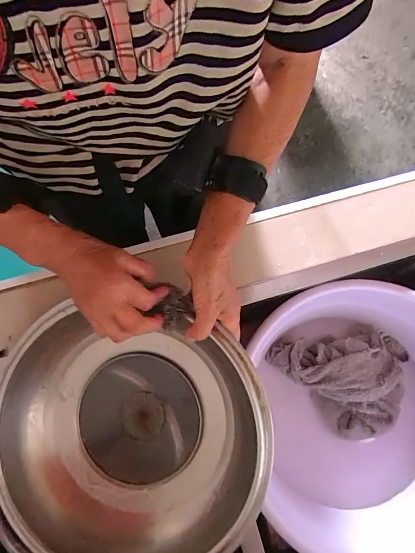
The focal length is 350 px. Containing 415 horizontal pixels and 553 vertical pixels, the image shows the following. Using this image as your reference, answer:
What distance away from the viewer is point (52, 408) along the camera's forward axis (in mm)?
454

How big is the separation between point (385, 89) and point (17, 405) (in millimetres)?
1586

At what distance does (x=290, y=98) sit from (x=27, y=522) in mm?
517

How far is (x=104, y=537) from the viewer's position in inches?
15.56

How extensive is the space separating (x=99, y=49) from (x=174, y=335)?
30.1 cm

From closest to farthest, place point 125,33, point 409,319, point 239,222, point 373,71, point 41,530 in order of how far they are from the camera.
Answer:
point 125,33, point 239,222, point 41,530, point 409,319, point 373,71

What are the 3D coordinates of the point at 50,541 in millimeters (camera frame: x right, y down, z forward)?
(-172, 291, 382)

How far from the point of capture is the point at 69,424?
1.496ft

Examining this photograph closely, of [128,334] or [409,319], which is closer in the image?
[128,334]

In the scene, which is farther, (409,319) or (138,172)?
(409,319)

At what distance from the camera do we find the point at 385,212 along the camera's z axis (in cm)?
51.3

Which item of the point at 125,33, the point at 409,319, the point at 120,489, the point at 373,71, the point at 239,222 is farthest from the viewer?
the point at 373,71

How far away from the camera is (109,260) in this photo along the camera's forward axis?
0.344m

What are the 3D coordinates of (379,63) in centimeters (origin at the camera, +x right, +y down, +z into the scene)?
(68.4, -84.8, 138.9)

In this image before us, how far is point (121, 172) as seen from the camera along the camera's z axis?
0.384 meters

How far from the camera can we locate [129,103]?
0.279 metres

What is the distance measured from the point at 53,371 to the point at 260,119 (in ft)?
1.266

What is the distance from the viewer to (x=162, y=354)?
45.5 centimetres

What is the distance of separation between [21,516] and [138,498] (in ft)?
0.430

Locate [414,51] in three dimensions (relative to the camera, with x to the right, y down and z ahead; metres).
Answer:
(0.819, -0.890, 1.384)

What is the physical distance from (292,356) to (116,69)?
479mm

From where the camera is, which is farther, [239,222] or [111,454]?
[111,454]

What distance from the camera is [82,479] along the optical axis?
1.455ft
